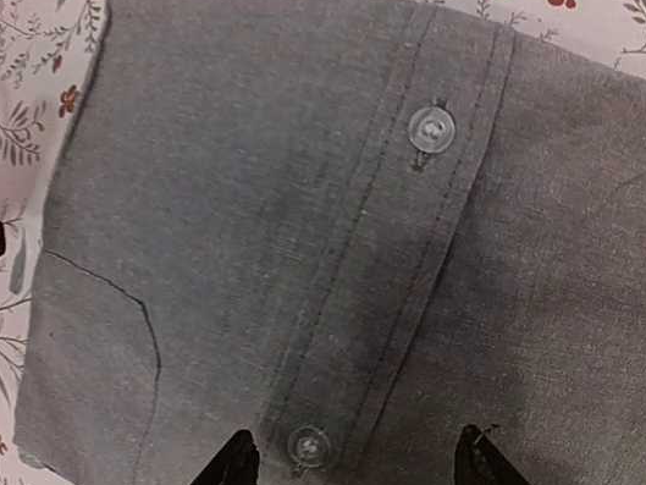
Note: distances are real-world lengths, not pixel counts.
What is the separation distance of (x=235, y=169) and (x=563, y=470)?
127mm

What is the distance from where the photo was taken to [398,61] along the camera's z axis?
105 millimetres

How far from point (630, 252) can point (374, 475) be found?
3.78 inches

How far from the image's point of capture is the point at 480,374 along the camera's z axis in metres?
0.099

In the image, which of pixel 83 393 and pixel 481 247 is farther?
pixel 83 393

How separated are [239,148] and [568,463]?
0.130m

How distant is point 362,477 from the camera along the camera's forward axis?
10.2 centimetres

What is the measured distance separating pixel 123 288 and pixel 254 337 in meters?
0.052

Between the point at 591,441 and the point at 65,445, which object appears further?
the point at 65,445

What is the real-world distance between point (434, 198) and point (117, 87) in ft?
0.380

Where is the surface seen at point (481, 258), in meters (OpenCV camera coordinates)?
(0.041, 0.004, 0.101)

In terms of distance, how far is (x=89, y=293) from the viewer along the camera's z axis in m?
0.137

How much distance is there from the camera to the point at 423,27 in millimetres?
103

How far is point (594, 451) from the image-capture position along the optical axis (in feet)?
0.296

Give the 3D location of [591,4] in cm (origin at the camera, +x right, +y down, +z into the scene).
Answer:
(10.8, -9.8, 12.6)

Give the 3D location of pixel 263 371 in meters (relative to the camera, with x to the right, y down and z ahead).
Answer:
(-0.017, 0.036, 0.111)

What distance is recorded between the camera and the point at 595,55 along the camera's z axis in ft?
0.411

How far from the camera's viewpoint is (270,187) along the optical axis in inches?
4.44

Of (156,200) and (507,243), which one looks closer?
(507,243)

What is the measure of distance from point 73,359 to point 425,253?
0.460 ft

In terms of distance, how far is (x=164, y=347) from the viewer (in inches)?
4.82
